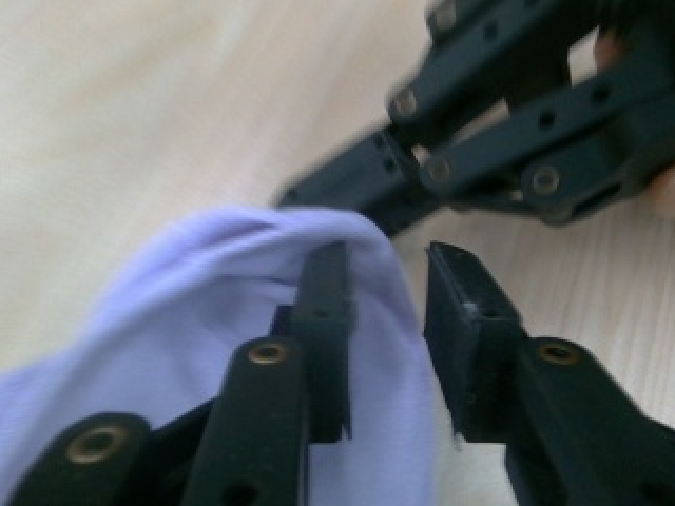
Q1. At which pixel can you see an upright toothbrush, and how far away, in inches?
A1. I can't tell, because I don't see any upright toothbrush.

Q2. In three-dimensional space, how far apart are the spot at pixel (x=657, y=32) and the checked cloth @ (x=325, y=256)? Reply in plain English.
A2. This photo doesn't show any checked cloth.

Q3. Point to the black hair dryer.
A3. There isn't a black hair dryer in this view.

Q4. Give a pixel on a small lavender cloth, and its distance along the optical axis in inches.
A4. (x=216, y=317), 3.9 in

